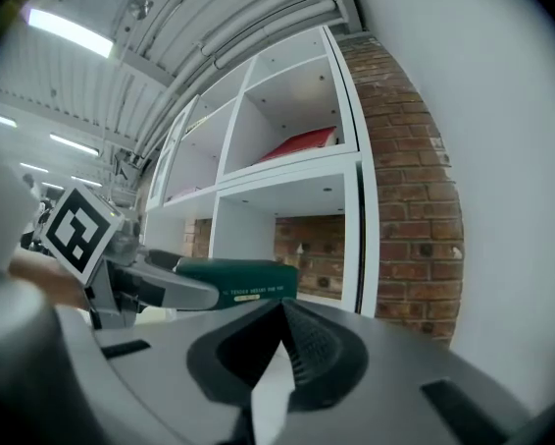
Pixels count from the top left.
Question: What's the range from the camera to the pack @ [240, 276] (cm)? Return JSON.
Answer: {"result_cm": 16.1}

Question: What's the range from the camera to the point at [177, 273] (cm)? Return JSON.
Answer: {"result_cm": 13.2}

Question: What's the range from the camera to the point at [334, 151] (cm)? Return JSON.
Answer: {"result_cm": 19.0}

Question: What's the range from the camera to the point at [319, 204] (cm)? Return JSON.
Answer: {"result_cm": 31.7}

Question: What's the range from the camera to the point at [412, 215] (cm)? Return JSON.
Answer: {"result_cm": 35.1}

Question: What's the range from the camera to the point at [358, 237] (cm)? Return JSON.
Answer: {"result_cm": 15.4}

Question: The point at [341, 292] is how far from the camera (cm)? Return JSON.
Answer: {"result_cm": 42.1}

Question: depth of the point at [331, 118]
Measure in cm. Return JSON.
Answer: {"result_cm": 42.6}

